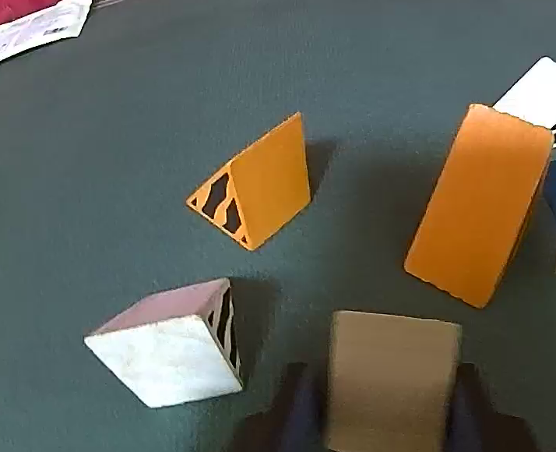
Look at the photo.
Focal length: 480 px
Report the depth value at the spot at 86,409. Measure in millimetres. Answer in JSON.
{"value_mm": 135}
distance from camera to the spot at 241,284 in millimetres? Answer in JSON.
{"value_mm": 158}
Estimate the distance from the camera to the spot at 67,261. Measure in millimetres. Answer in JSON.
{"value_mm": 181}
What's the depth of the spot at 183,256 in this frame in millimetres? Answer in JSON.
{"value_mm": 171}
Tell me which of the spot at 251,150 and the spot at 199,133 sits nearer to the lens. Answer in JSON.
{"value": "spot at 251,150"}
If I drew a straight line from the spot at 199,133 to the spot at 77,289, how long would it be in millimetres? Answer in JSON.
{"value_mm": 92}
